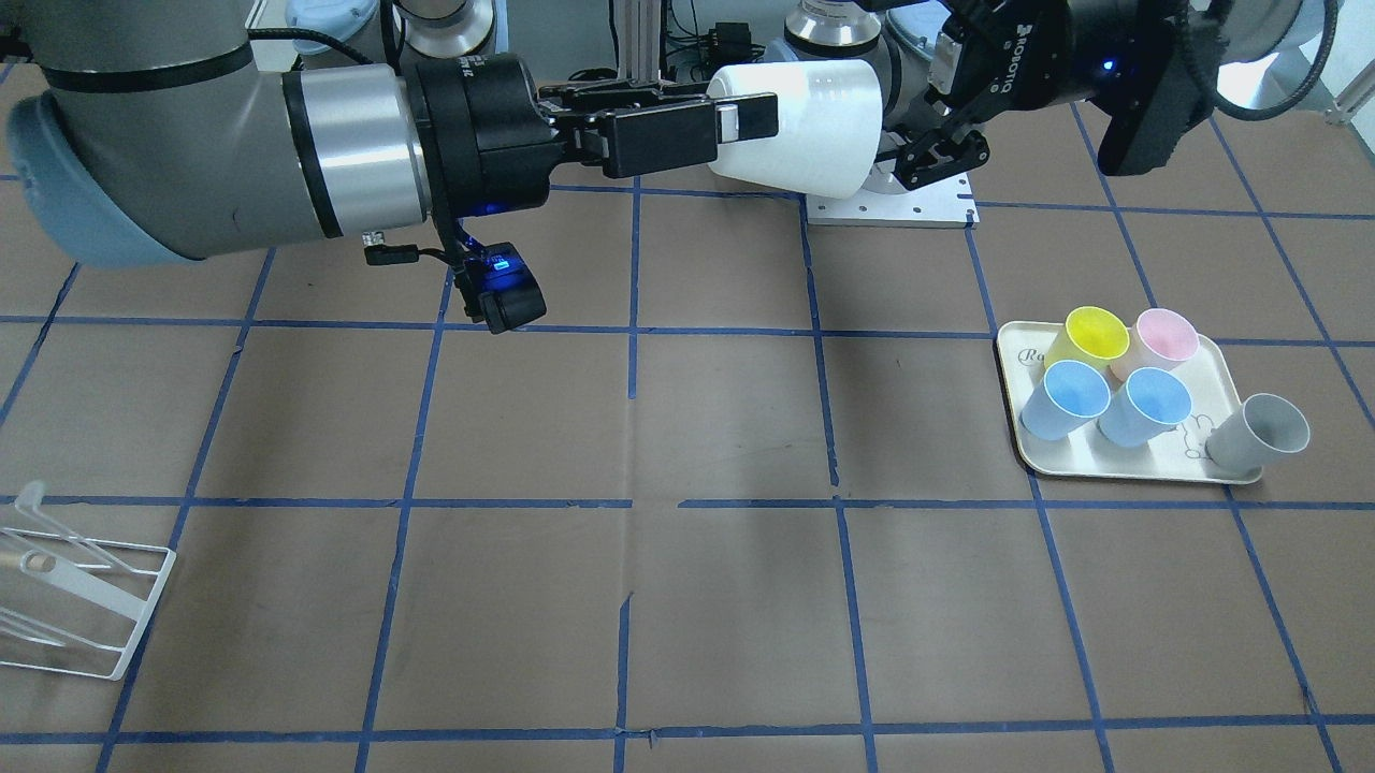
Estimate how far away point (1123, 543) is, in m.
0.859
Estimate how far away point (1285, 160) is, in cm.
118.0
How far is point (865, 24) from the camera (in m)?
0.395
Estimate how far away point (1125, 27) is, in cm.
40.9
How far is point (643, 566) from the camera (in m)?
0.819
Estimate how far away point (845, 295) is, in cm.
101.8
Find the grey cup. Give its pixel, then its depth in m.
(1265, 426), 0.883 m
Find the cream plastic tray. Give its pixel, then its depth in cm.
(1183, 454), 91.1 cm
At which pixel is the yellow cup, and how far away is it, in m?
(1089, 333), 0.942 m
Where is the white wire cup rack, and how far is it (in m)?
(72, 606), 0.759 m
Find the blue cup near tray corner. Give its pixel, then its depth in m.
(1069, 393), 0.906 m
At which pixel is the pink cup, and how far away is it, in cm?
(1161, 338), 94.3 cm
